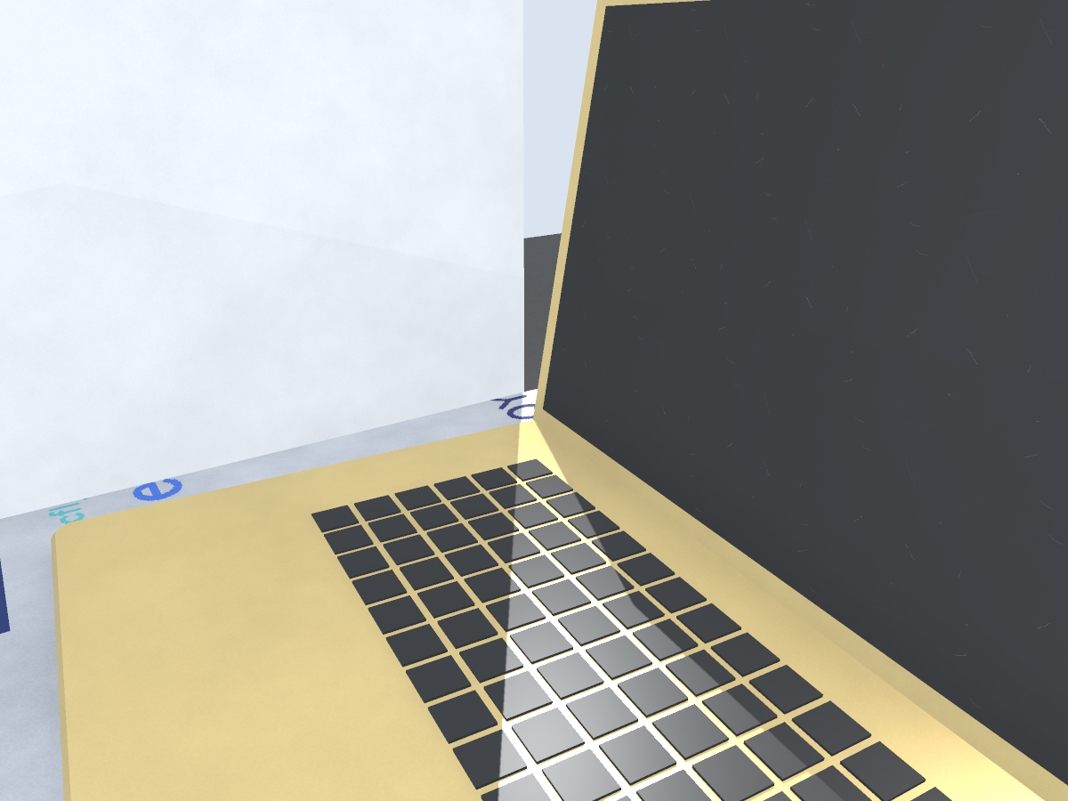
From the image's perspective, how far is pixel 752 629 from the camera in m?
0.301

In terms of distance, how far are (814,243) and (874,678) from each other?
145mm

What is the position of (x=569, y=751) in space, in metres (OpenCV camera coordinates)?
(0.010, 0.102, 0.249)

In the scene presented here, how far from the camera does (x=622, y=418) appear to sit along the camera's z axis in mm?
396

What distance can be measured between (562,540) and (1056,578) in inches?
7.01

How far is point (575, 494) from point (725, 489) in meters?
0.076

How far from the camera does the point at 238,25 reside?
417mm

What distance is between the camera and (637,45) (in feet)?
1.236

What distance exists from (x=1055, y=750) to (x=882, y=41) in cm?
21.2

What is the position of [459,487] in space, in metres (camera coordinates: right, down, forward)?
(-0.034, 0.040, 0.394)

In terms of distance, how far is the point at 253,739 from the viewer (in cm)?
25.3

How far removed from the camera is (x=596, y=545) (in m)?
0.349

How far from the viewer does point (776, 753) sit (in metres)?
0.247

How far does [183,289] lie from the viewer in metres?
0.443

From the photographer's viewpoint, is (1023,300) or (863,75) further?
(863,75)

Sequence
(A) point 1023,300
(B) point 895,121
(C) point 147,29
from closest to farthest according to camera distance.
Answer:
1. (A) point 1023,300
2. (B) point 895,121
3. (C) point 147,29

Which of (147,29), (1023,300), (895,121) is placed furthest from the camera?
(147,29)

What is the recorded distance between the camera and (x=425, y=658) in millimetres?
286

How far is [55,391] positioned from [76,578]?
5.36 inches

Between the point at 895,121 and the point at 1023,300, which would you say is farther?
the point at 895,121

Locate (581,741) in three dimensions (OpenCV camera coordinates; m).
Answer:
(0.014, 0.100, 0.251)

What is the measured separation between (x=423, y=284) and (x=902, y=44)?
1.030ft
